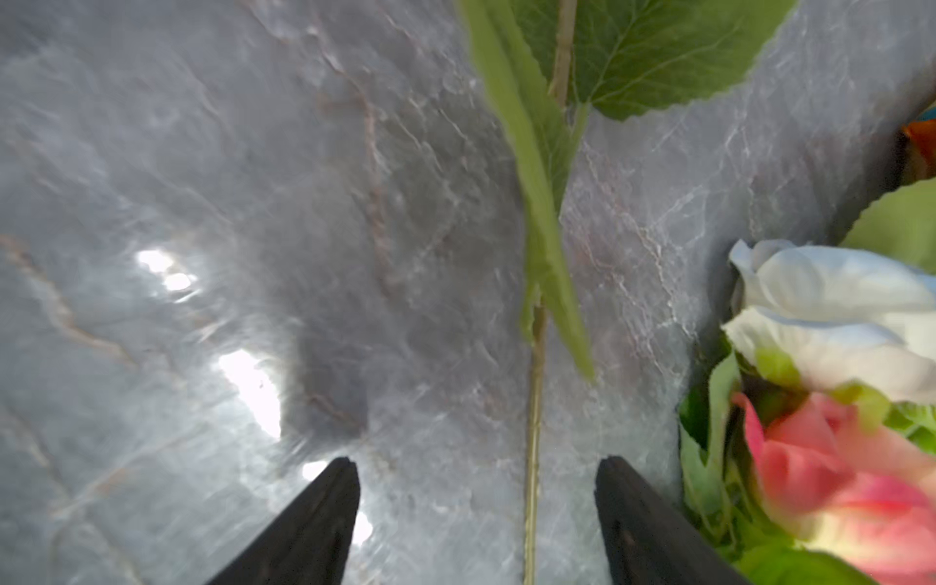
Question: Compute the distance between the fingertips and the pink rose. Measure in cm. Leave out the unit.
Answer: 12.0

